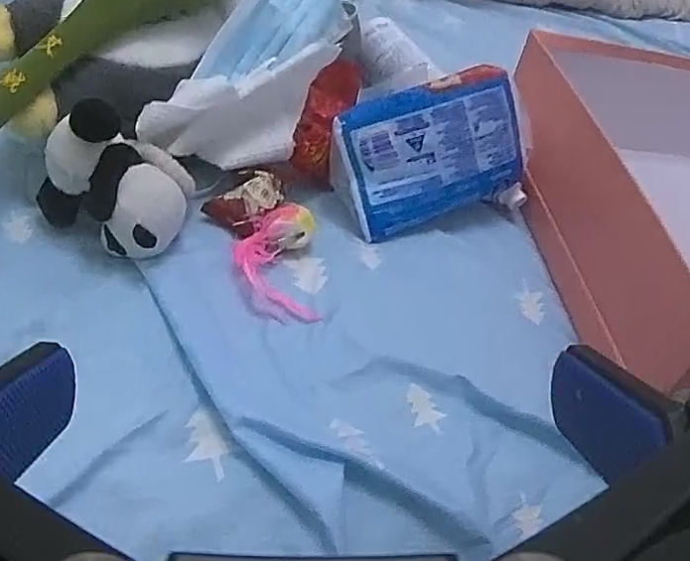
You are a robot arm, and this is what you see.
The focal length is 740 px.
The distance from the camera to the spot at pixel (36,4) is 52.5 centimeters.
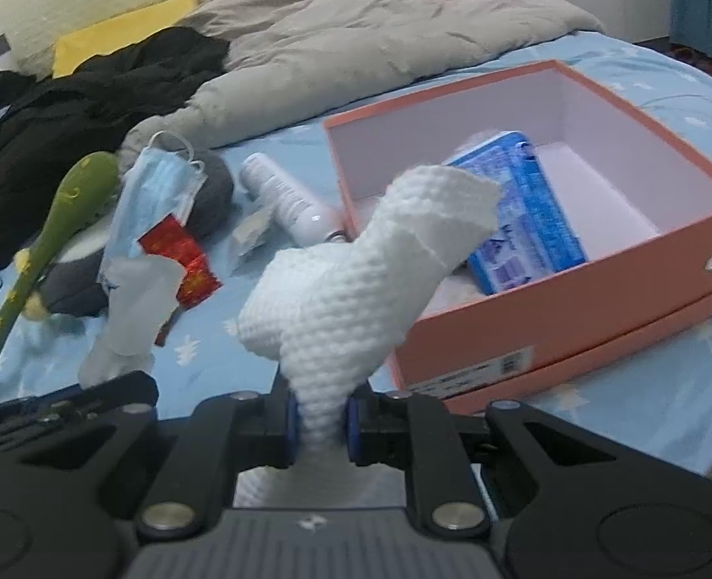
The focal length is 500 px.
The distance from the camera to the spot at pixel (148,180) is 55.0 centimeters.
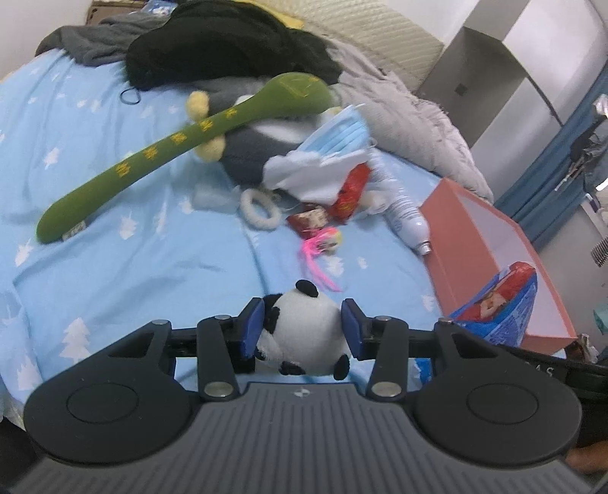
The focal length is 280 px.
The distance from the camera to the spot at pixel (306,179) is 37.9 centimeters.
